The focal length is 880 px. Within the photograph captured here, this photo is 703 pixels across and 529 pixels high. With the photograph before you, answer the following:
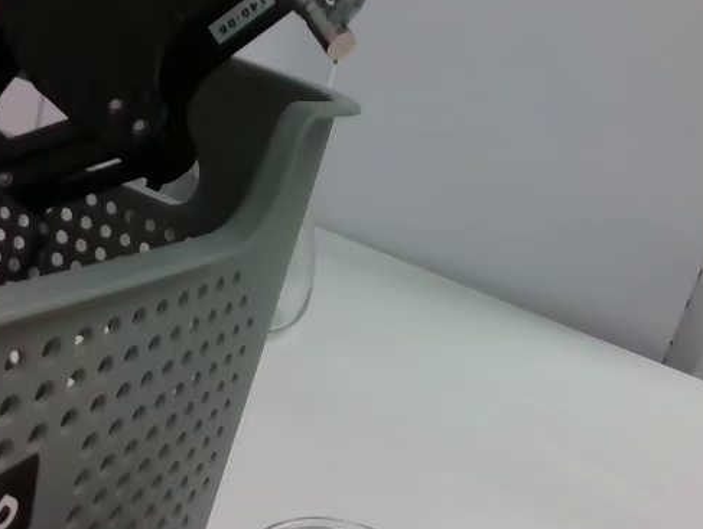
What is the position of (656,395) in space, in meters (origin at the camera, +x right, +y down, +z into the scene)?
(0.240, 0.103, 0.693)

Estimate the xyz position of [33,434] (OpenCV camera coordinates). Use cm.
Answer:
(-6.8, 3.6, 19.0)

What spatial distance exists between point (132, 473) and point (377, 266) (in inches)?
23.14

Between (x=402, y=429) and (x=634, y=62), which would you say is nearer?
(x=402, y=429)

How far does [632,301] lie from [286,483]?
0.493 meters

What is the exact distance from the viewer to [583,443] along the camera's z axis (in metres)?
0.567

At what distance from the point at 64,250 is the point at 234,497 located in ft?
0.442

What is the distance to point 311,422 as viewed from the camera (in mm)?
492

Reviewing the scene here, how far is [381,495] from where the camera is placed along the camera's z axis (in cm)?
44.1

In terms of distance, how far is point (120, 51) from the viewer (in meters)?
0.234

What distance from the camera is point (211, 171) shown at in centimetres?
33.9

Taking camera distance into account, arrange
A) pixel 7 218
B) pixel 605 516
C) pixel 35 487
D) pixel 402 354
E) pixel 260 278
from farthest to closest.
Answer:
pixel 402 354
pixel 605 516
pixel 7 218
pixel 260 278
pixel 35 487

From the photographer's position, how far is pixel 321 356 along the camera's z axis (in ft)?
1.916

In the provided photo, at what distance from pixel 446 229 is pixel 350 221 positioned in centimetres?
10.1

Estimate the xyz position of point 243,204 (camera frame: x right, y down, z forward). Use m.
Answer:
(-0.030, -0.017, 0.246)

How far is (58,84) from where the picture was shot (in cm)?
23.7

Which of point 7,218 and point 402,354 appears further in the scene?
point 402,354

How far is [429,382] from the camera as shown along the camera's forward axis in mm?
591

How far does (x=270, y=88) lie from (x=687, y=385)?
1.793ft

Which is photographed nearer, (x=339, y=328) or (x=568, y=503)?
(x=568, y=503)

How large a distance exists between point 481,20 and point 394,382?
1.278 feet

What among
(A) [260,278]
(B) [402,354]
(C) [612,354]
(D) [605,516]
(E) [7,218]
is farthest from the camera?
(C) [612,354]

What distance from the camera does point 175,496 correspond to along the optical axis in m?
0.279
